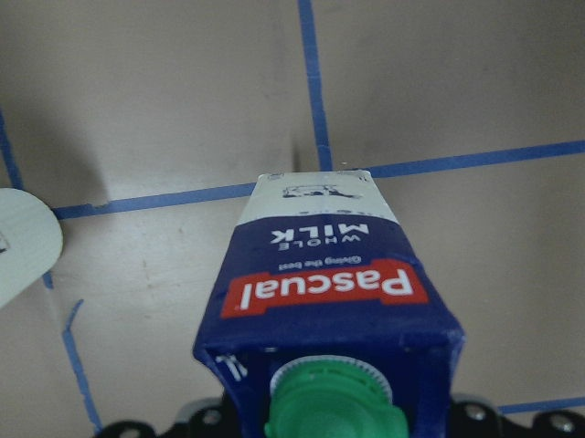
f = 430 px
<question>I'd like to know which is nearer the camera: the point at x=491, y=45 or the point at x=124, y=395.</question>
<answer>the point at x=491, y=45</answer>
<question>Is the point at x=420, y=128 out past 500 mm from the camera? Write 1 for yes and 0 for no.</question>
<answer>0</answer>
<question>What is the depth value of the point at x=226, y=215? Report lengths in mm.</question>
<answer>340 mm</answer>
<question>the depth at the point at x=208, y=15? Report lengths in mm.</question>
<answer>297 mm</answer>
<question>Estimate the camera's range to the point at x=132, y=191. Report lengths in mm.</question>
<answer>335 mm</answer>
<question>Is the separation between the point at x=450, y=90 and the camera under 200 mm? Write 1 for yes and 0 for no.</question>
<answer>0</answer>
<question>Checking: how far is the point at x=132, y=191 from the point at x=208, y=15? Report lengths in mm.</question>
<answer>143 mm</answer>
